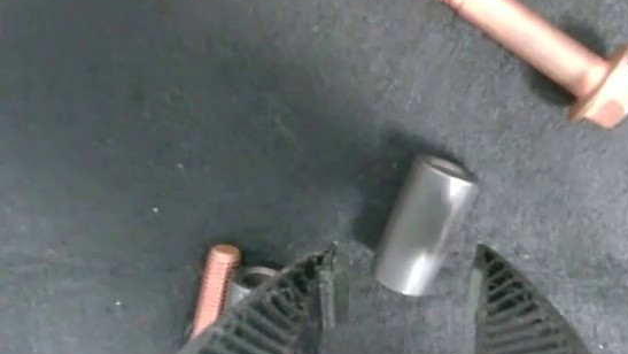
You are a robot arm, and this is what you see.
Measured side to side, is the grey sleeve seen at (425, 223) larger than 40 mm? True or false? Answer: False
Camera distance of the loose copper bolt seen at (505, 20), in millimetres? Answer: 117 mm
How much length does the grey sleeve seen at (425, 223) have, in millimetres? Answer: 38 mm
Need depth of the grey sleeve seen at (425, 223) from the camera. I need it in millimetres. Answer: 135 mm
